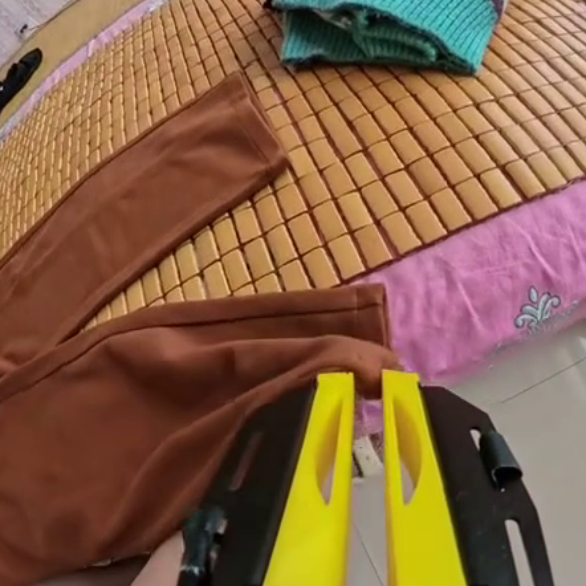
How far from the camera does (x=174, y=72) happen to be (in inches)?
19.00

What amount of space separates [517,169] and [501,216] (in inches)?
1.81

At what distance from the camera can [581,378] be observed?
547 mm

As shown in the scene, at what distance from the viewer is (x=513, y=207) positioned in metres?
0.247

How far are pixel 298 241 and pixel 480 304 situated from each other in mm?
148

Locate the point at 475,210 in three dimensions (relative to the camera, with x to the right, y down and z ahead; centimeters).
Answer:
(13.2, -6.7, 25.5)

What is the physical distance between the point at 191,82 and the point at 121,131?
0.367ft

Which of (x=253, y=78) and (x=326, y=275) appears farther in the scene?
(x=253, y=78)

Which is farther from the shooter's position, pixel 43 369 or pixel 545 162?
pixel 43 369

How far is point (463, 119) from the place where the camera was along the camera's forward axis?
0.286 metres

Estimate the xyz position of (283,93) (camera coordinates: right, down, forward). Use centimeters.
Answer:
(-1.7, -21.1, 37.4)

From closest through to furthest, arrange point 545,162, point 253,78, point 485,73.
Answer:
point 545,162, point 485,73, point 253,78

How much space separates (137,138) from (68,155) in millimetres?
173

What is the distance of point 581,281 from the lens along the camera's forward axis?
230 mm

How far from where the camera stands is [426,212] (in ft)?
0.885

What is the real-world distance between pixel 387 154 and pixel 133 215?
0.262 metres

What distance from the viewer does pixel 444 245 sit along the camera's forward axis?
0.259 m

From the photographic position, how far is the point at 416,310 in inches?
9.91

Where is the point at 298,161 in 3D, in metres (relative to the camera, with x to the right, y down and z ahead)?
(0.002, -0.119, 0.332)

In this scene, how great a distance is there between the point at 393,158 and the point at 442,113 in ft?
0.213

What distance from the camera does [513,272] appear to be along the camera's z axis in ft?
0.774

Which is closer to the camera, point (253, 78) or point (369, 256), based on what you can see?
point (369, 256)

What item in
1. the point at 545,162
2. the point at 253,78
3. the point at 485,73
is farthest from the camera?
the point at 253,78
